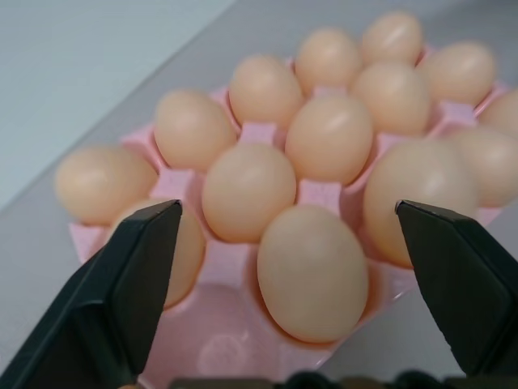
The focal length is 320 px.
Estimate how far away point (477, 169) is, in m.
0.119
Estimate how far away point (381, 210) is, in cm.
11.1
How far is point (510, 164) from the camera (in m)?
0.118
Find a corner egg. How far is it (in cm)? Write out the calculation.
Position in the image: (425, 172)
Edge pixels: (368, 233), (461, 159)
Apparent size = √((461 - 368)² + (233 - 159)²) = 119 px
Physical size ≈ 4.4 cm
Distance from the camera = focal length · physical size / apparent size = 320 · 4.4 / 119 = 11.8 cm
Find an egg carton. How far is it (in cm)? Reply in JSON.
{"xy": [220, 332], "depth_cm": 11.3}
